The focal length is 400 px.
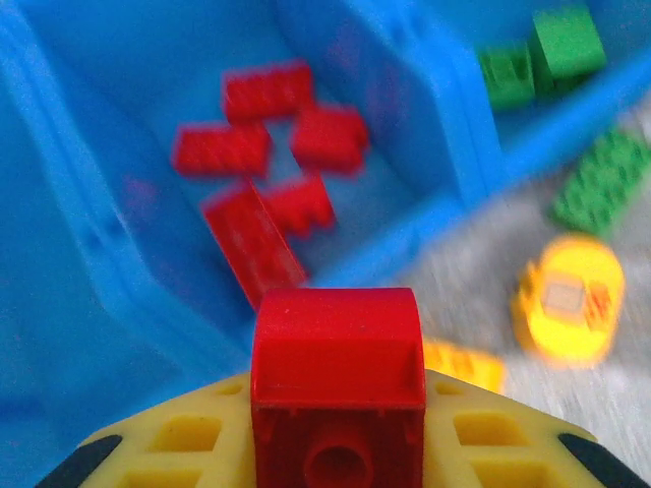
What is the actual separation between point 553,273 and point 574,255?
14 millimetres

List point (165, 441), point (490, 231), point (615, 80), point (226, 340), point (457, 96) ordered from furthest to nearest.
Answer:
point (490, 231) > point (615, 80) > point (226, 340) > point (457, 96) > point (165, 441)

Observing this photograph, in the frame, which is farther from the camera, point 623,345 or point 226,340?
point 623,345

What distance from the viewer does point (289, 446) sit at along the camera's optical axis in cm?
6.0

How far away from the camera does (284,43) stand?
1.011ft

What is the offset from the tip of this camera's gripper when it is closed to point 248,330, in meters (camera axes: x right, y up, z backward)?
(-0.042, -0.008, -0.108)

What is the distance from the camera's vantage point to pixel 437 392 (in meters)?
0.078

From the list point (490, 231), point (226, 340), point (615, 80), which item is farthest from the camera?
point (490, 231)

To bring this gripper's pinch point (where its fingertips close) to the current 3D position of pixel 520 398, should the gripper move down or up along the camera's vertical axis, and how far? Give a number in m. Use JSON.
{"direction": "down", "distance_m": 0.050}

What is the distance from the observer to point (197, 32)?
11.21 inches

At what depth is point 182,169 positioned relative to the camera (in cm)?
27.5

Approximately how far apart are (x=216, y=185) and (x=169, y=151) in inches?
2.06

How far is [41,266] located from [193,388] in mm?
189

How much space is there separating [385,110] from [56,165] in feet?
0.525

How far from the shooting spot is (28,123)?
0.186 m

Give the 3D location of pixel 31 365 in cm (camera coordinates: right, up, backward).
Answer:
(-20.4, -8.2, -26.9)

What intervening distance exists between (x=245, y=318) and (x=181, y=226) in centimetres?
6.6

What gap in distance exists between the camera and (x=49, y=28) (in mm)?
229

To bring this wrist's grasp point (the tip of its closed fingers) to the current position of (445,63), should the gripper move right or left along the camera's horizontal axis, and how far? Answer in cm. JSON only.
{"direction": "right", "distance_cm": 4.4}

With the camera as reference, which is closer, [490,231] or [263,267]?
[263,267]

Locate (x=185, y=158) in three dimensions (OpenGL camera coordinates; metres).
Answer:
(-0.099, 0.059, -0.273)

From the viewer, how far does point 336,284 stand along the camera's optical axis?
7.69 inches

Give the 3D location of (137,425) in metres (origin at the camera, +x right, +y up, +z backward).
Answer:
(-0.032, -0.030, -0.065)

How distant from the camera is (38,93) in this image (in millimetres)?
191

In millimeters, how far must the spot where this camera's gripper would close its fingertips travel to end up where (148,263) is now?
101

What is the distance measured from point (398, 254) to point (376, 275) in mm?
15

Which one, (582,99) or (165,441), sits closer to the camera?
(165,441)
